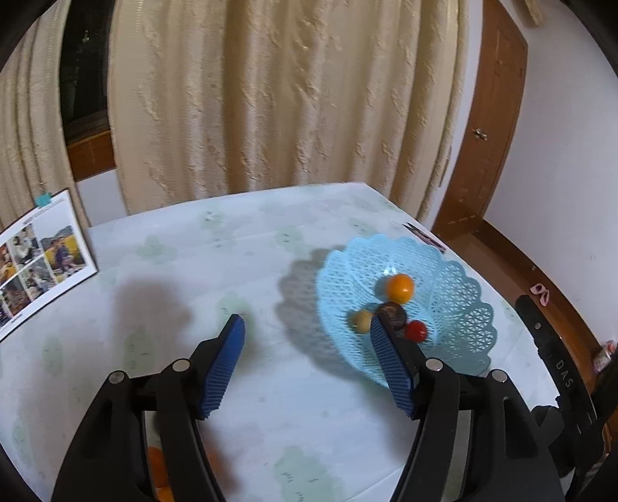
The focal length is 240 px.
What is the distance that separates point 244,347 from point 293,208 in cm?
28.3

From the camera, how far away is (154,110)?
1.372 feet

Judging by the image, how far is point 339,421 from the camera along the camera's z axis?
173 millimetres

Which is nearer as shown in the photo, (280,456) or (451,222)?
(280,456)

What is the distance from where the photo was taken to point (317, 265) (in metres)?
0.33

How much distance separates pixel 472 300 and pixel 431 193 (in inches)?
32.40

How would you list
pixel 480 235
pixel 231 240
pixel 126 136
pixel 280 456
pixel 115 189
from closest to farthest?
pixel 280 456 → pixel 231 240 → pixel 126 136 → pixel 115 189 → pixel 480 235

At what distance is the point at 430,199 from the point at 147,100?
1.09 m

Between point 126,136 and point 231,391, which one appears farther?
point 126,136

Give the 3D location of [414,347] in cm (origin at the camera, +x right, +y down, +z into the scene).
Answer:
(4.2, 3.8, 8.4)

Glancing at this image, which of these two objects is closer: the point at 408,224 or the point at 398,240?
the point at 398,240

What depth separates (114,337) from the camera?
0.20m

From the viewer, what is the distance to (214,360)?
0.08 metres

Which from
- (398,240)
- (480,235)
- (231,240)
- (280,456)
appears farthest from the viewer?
(480,235)

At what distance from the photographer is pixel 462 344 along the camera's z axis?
0.22 metres

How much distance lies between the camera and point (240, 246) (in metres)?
0.34

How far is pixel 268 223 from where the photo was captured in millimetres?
396

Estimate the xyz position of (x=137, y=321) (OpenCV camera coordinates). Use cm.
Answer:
(-20.3, 8.3, 22.1)

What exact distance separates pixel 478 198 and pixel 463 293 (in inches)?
74.95

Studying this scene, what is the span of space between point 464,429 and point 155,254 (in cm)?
46.1

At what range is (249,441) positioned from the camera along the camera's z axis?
0.493 feet

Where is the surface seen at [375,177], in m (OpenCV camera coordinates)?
(0.249, -0.277, 0.850)

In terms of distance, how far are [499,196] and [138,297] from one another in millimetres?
2557
